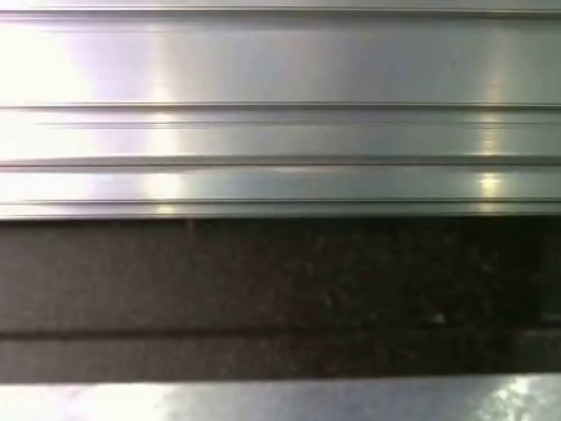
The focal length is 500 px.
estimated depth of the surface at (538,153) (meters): 0.203
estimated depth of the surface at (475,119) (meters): 0.207
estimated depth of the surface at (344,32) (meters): 0.212
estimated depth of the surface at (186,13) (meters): 0.216
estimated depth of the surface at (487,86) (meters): 0.208
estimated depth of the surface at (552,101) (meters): 0.204
